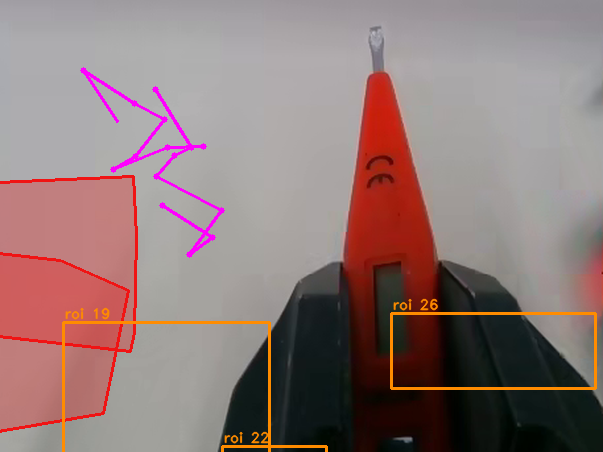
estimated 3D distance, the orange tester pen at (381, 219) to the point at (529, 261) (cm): 9.5
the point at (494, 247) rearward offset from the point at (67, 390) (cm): 3.0
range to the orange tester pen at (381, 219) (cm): 9.1
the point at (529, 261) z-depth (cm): 16.4
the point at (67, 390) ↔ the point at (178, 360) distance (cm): 2.9
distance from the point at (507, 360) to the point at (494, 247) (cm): 11.5
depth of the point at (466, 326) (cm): 7.1
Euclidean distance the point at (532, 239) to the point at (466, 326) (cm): 11.4
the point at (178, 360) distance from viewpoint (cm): 14.4
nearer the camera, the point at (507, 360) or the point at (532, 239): point at (507, 360)
